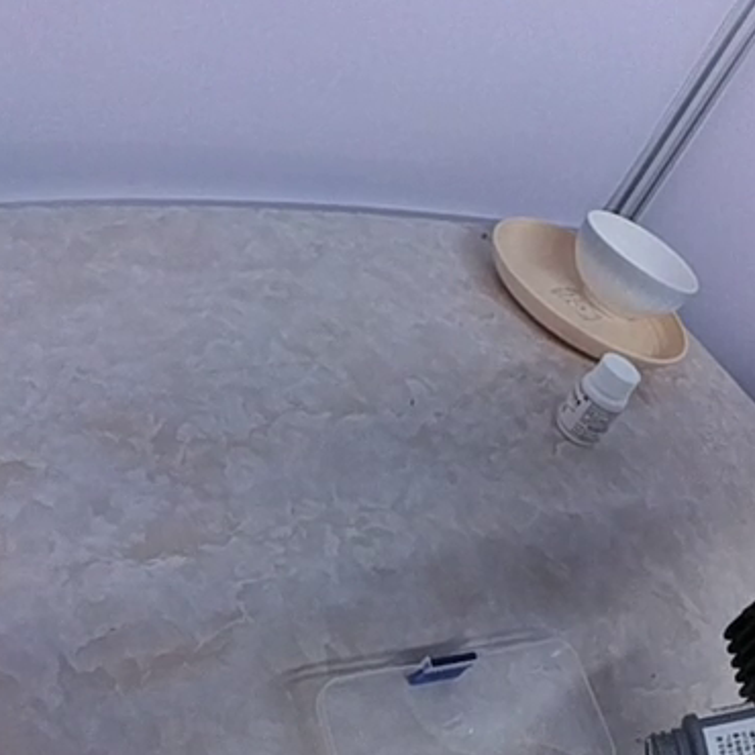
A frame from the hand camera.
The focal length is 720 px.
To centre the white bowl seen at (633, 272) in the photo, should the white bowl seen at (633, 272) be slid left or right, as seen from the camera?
Left.

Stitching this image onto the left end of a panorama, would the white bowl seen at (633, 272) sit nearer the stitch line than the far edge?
Yes.

